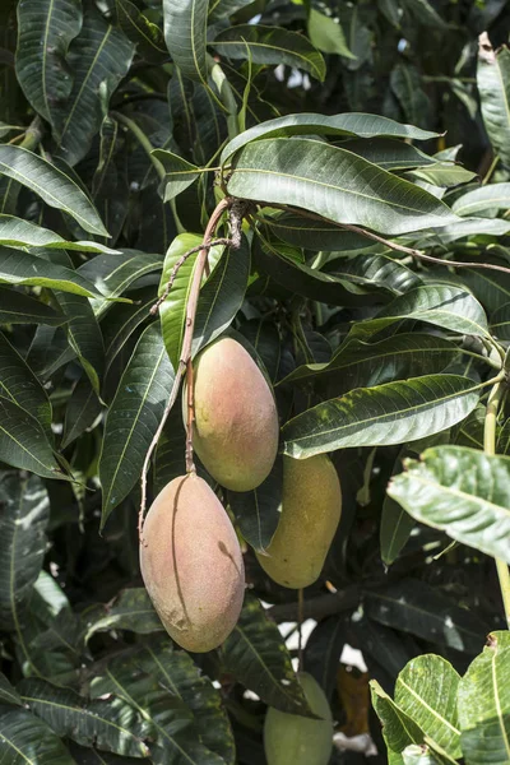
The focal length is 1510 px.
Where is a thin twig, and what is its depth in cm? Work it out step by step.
Location: (184, 349)
Endpoints: (140, 543), (222, 199)
Apparent span = sqrt((222 - 140)^2 + (543 - 199)^2) = 354 px
Physical span: about 24.1 cm
Depth = focal length * physical span / apparent span = 1510 * 24.1 / 354 = 102.8 cm
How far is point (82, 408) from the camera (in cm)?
115.5
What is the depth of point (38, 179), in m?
1.117
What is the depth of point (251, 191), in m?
1.011
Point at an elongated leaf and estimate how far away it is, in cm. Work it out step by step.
Location: (334, 186)
Endpoints: (235, 161), (454, 219)
Apparent span = sqrt((454 - 235)^2 + (219 - 161)^2) = 227 px
Physical span: about 15.2 cm
Depth = focal length * physical span / apparent span = 1510 * 15.2 / 227 = 101.1 cm
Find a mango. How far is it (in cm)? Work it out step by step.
Location: (193, 564)
Endpoints: (180, 476), (205, 650)
Apparent span = sqrt((205 - 180)^2 + (650 - 476)^2) = 176 px
Physical span: about 11.1 cm
Depth = focal length * physical span / apparent span = 1510 * 11.1 / 176 = 95.2 cm
